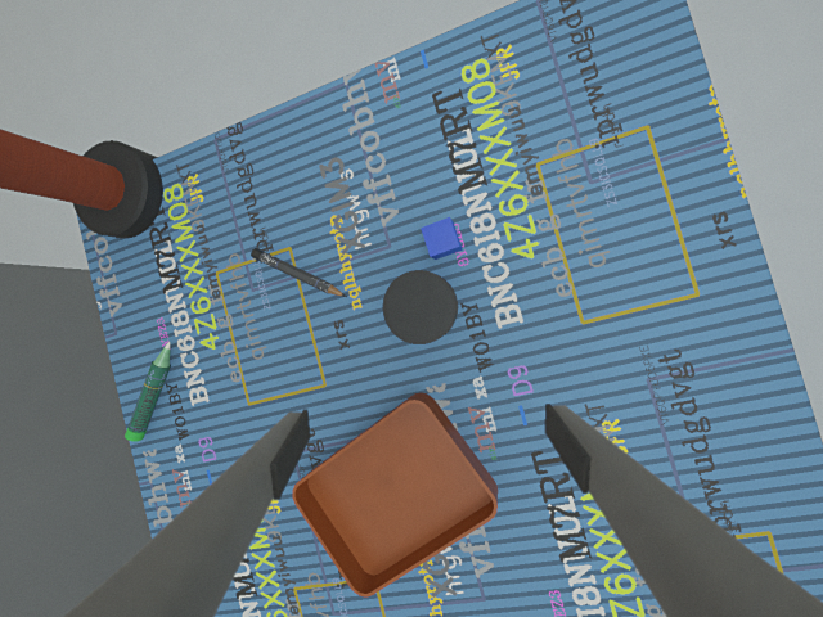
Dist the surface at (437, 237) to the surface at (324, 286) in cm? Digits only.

10.7

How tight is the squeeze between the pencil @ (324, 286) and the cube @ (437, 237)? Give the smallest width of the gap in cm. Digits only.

8.1

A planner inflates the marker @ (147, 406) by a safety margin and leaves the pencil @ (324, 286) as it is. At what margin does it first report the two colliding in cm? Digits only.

11.7

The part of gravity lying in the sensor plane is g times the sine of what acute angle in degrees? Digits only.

13

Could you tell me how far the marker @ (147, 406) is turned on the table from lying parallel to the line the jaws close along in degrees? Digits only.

64

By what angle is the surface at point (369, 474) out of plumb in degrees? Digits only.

90

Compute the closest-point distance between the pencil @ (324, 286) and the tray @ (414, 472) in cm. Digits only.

9.9

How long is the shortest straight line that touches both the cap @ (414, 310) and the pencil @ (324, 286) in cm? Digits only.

3.6

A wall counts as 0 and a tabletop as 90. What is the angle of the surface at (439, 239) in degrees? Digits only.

90

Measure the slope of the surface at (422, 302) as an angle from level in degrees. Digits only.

0

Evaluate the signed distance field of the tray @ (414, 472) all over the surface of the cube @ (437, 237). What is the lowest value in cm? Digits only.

11.0

